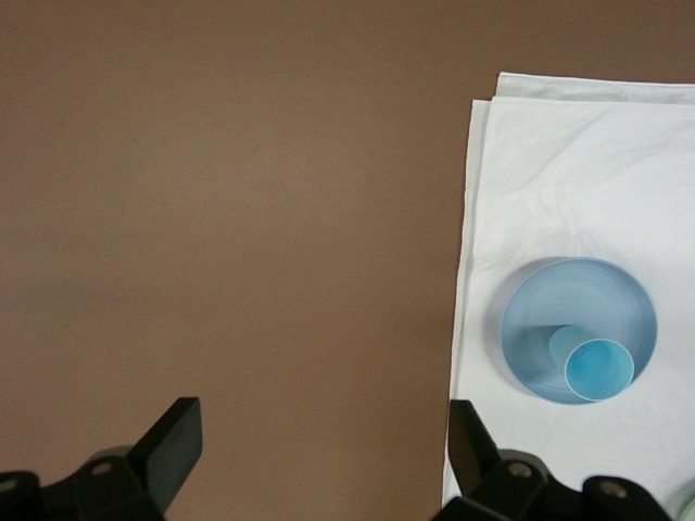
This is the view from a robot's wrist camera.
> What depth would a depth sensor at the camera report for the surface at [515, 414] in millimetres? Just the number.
586
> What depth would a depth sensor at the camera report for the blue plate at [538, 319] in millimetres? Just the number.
564
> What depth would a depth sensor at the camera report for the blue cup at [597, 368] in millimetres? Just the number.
515
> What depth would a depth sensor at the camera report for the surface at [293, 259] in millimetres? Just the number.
593
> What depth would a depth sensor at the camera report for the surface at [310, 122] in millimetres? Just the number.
569
